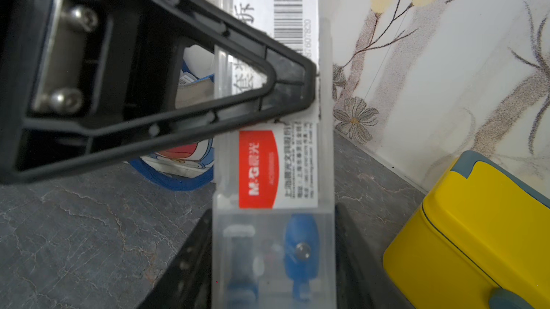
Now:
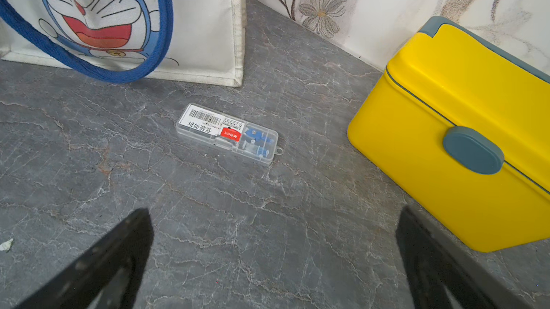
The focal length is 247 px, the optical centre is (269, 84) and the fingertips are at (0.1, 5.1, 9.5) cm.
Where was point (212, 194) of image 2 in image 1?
out of view
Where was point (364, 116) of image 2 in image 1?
[400, 250]
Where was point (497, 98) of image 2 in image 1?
[545, 261]
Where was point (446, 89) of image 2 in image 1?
[486, 245]
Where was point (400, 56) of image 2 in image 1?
[434, 196]
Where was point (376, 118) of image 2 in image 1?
[413, 256]
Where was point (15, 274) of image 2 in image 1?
out of view
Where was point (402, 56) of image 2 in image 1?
[436, 197]
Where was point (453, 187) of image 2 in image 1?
out of view
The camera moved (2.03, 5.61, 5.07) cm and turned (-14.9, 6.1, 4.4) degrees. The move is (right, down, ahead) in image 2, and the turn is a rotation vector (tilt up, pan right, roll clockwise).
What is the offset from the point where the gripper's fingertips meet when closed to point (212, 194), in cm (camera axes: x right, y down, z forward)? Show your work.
In image 1: out of view, so can't triangulate
Depth by eye ≈ 27.4 cm
Right of the camera ≈ -6.3 cm
Down from the camera ≈ 11.4 cm
From the fingertips = (right, down, depth) - fingertips = (-6.3, 11.4, 27.4) - (0.1, 5.1, 9.5) = (-6.4, 6.3, 17.9) cm
Would the fingertips close on that exact spot? no
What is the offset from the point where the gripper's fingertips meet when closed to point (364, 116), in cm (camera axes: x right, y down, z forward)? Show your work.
In image 1: (400, 250)
Lens distortion: small, but non-square pixels can throw off triangulation
Depth by eye ≈ 31.8 cm
Right of the camera ≈ 12.1 cm
Down from the camera ≈ 3.8 cm
From the fingertips = (right, down, depth) - fingertips = (12.1, 3.8, 31.8) - (0.1, 5.1, 9.5) = (12.0, -1.3, 22.3) cm
Would the fingertips close on that exact spot? no
